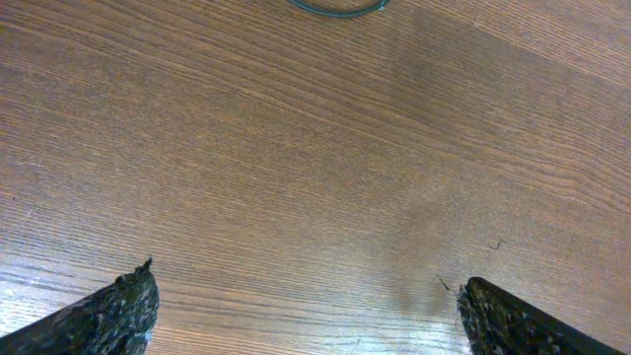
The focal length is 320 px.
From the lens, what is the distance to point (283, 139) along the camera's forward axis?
234 mm

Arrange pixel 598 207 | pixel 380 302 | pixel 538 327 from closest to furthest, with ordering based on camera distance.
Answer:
pixel 538 327, pixel 380 302, pixel 598 207

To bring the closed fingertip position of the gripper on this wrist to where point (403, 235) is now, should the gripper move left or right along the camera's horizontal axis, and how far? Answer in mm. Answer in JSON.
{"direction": "right", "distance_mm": 71}

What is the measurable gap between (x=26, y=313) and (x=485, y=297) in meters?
0.283

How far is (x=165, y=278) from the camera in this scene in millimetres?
230

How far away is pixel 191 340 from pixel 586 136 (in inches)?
14.50

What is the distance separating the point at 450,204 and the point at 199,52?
0.222 metres

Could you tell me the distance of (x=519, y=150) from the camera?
0.268 m

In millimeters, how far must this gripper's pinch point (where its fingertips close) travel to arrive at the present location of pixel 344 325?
186

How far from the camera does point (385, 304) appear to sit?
26.2cm

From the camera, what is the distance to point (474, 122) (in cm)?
25.8

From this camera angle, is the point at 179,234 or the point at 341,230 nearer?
the point at 179,234

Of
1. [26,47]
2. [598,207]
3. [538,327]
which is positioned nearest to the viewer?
[538,327]

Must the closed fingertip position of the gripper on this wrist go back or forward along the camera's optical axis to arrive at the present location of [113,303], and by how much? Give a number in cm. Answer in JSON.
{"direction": "back", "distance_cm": 2.2}

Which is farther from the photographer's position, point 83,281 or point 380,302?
point 380,302

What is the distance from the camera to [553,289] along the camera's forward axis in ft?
0.950

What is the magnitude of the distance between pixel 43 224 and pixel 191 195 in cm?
9.7

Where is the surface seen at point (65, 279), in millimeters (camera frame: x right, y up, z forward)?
(-173, -70, 219)

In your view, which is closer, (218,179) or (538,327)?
(538,327)

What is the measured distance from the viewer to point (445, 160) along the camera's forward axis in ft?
0.843

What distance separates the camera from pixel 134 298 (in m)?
0.082

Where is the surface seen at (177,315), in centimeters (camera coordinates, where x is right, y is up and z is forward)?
(-10.2, -10.1, 23.5)

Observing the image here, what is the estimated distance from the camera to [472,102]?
0.256 metres

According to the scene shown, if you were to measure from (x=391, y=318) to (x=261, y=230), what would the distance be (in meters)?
0.132

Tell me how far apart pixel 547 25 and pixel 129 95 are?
12.84 inches

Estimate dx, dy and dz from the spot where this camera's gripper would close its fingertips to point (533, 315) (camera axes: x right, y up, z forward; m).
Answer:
(0.049, 0.003, -0.025)

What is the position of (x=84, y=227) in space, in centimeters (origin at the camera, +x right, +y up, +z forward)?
(-15.9, -3.4, 21.7)
